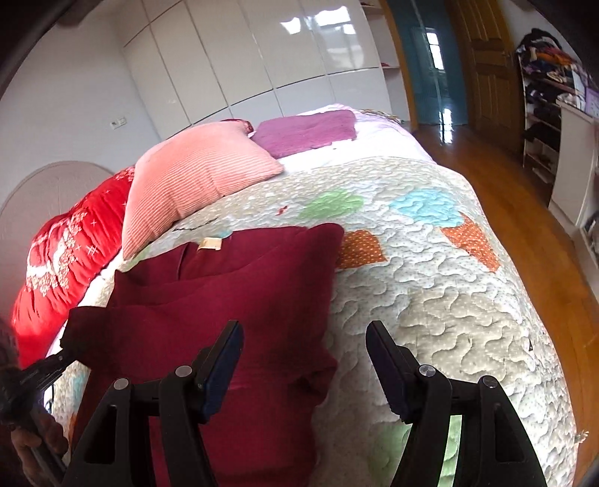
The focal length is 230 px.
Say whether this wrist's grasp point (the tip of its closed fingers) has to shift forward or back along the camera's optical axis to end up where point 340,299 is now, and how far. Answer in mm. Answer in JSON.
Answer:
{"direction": "forward", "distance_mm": 77}

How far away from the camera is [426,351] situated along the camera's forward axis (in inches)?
5.70

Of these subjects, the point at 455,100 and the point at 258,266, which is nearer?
the point at 258,266

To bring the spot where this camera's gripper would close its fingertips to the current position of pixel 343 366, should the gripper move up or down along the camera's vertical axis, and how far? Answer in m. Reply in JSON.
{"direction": "down", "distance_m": 0.039}

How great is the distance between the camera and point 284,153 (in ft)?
1.856

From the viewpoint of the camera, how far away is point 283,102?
1513mm

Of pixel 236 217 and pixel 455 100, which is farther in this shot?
pixel 455 100

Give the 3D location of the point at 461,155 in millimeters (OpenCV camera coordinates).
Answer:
(1342, -930, 1414)

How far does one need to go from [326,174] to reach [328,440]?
40.2 centimetres

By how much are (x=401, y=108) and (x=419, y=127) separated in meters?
0.439

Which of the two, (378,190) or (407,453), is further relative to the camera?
(378,190)

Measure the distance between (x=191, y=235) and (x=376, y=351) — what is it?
39.7 centimetres

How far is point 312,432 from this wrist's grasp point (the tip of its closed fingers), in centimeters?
7.8

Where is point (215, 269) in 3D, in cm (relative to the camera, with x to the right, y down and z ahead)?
(-11.2, 0.3, 29.1)

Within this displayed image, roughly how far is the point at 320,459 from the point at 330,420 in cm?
3.0

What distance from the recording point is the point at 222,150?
1.367 feet

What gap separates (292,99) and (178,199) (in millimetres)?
1601

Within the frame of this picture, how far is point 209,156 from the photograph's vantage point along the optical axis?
410 mm

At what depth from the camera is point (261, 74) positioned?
52.33 inches

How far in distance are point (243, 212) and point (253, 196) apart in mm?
47

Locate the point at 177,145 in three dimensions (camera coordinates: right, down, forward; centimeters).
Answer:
(-29.2, -29.1, 44.1)

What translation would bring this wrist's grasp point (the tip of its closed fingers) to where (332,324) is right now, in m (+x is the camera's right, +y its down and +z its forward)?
(0.026, 0.012, 0.062)

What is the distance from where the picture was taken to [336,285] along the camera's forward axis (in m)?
0.219

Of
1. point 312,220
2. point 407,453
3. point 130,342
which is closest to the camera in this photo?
point 407,453

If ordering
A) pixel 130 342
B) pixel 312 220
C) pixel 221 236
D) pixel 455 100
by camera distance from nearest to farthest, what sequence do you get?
pixel 130 342, pixel 312 220, pixel 221 236, pixel 455 100

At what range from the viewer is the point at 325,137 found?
0.536 m

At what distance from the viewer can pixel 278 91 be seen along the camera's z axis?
1443 millimetres
